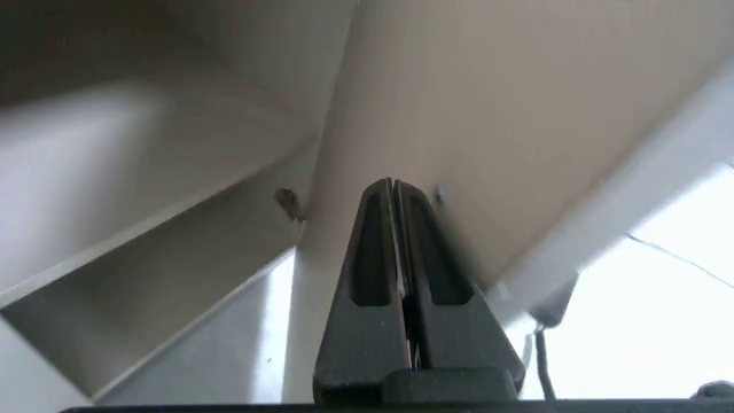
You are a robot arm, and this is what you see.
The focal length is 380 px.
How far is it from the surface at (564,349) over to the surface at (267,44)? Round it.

approx. 92 cm

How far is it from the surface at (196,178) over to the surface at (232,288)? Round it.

approx. 27 cm

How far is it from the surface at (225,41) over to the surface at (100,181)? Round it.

approx. 26 cm

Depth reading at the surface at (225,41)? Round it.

approx. 50 cm

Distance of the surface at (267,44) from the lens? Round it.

approx. 47 cm

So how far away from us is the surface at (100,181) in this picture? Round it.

approx. 35 cm

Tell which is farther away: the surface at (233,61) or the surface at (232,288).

the surface at (232,288)

